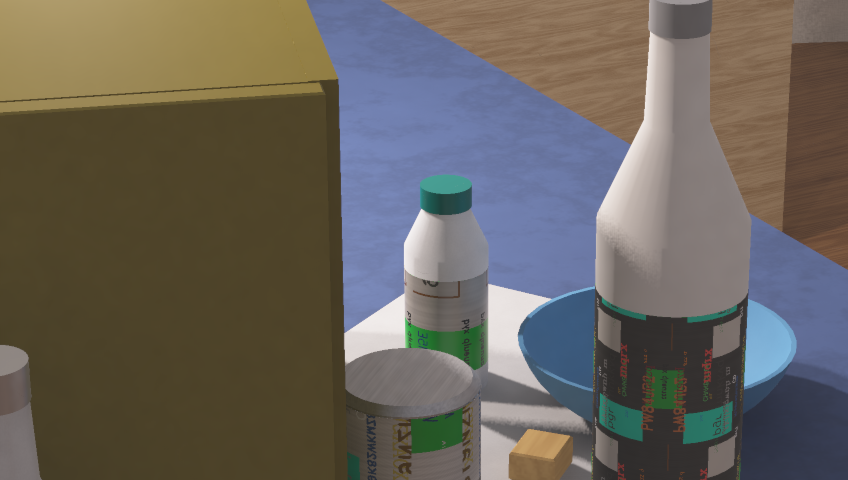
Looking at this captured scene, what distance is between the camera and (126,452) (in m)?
1.113

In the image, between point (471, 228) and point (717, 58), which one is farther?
point (717, 58)

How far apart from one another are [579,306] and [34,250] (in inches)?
20.13

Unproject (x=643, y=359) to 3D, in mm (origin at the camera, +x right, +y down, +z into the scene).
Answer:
(107, 58, 1241)

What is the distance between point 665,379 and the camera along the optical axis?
1.241 m

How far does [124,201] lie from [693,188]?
29.5 centimetres

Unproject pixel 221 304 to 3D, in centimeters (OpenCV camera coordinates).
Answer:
(-8.7, 2.8, 109.3)

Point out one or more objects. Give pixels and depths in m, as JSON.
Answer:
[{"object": "bottle", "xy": [447, 275], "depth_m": 1.451}]

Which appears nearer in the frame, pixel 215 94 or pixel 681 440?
pixel 215 94

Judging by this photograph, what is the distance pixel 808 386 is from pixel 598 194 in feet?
1.059

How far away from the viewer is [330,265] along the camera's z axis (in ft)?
3.644

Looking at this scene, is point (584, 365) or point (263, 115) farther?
point (584, 365)

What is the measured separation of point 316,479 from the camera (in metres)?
1.134

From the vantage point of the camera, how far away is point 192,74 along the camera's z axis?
1.086 metres

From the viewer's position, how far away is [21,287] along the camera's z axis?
3.527ft

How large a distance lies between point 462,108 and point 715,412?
0.721 m

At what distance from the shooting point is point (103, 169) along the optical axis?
3.480 feet

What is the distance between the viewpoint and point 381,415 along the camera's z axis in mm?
1228
